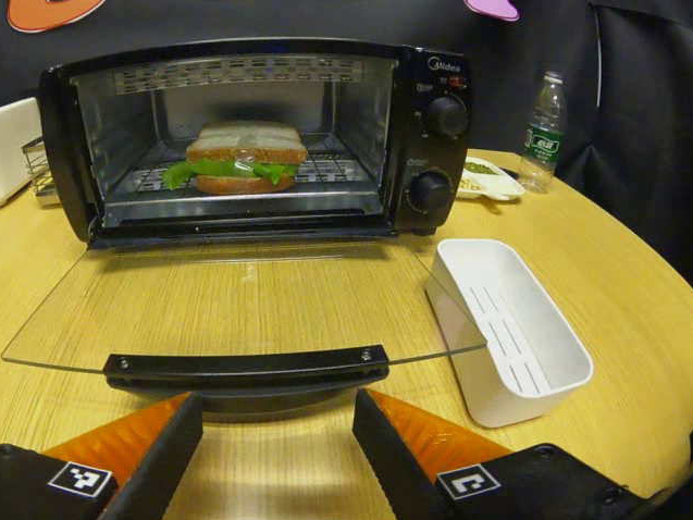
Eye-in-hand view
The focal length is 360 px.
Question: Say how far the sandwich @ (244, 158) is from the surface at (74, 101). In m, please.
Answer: 0.15 m or so.

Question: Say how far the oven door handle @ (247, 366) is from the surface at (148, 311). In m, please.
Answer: 0.12 m or so.

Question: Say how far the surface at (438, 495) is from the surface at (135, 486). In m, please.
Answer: 0.08 m or so.

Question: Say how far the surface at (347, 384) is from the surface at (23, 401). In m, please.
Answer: 0.20 m or so.

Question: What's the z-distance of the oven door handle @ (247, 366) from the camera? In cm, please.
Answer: It's about 14 cm away.

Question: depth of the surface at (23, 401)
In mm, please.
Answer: About 126 mm.

